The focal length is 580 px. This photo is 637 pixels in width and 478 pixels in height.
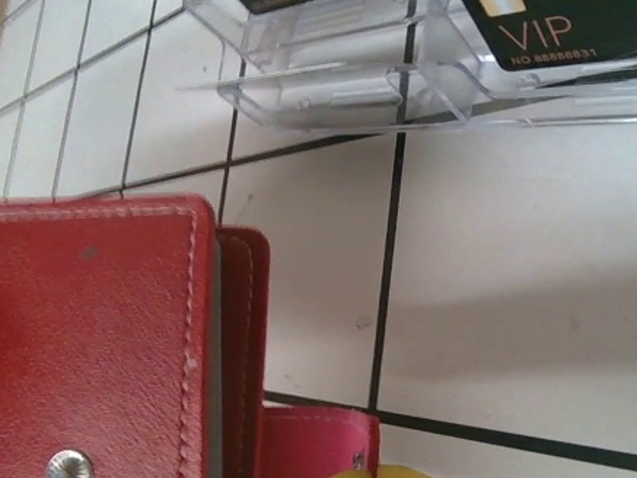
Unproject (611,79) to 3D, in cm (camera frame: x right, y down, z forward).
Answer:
(7.9, -4.3, 15.3)

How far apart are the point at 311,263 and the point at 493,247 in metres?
0.08

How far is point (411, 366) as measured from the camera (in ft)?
0.58

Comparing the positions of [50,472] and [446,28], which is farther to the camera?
[446,28]

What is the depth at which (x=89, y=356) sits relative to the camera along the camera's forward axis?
0.11 meters

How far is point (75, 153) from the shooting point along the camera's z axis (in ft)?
1.32

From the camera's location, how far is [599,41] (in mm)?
148

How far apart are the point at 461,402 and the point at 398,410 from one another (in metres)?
0.02

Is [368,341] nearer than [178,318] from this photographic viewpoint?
No

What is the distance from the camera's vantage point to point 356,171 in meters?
0.21

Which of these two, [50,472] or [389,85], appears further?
[389,85]

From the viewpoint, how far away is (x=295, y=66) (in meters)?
0.25

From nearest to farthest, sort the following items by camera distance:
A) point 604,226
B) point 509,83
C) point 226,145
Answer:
point 604,226 → point 509,83 → point 226,145

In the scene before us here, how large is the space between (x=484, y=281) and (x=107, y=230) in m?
0.10

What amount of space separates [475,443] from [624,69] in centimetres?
11.0

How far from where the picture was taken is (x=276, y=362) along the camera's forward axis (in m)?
0.22

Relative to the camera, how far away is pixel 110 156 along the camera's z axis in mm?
363

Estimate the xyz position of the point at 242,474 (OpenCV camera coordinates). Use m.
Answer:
(-0.015, 0.045, 0.109)

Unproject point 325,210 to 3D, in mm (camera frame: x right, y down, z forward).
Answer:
(3, -10, 221)

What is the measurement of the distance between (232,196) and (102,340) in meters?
0.16

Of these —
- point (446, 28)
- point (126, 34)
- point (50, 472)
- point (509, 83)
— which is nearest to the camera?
point (50, 472)

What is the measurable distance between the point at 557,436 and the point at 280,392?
10.6cm

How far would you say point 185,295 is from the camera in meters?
0.10
